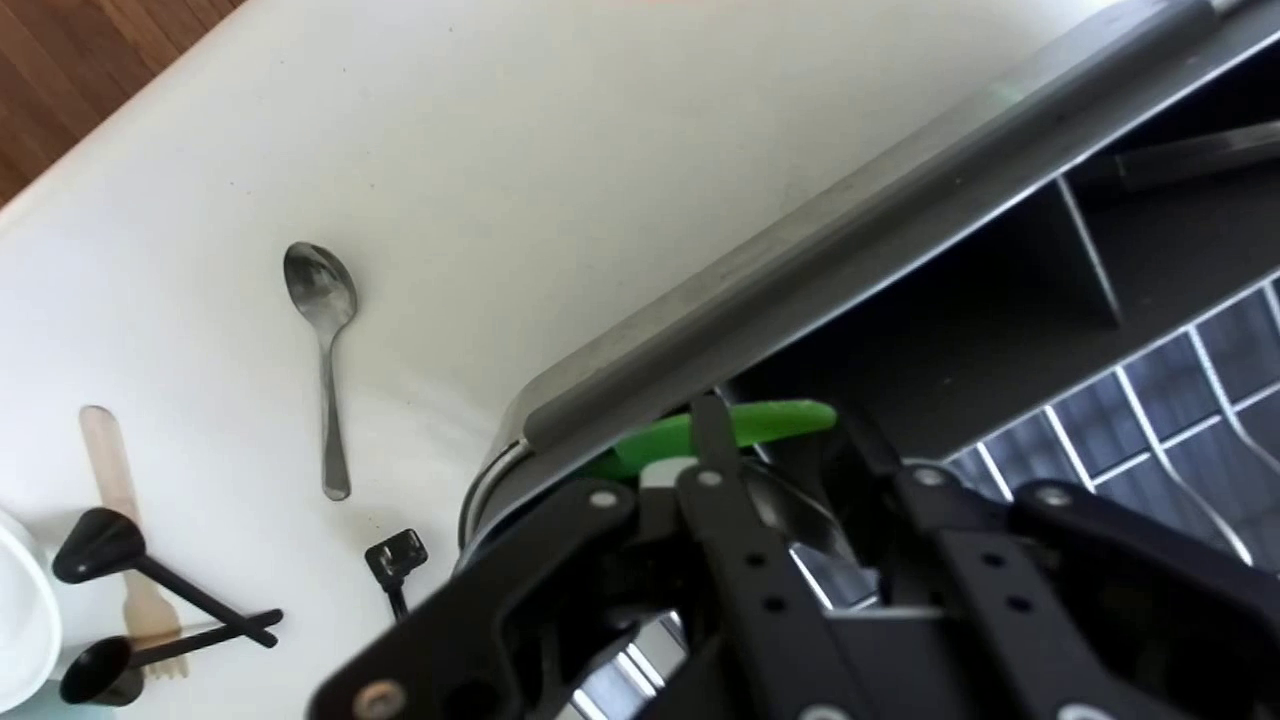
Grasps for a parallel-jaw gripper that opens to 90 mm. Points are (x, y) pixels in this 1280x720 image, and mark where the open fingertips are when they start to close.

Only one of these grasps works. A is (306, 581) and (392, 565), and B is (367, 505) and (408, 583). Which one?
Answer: B

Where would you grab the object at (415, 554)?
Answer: [[377, 499], [430, 578]]

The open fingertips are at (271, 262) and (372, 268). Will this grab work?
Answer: Yes

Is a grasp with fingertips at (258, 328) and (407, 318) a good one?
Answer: No

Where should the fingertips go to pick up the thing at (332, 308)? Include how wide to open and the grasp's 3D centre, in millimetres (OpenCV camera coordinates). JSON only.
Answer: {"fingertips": [[268, 281], [377, 279]], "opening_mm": 49, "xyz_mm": [-144, -38, 328]}

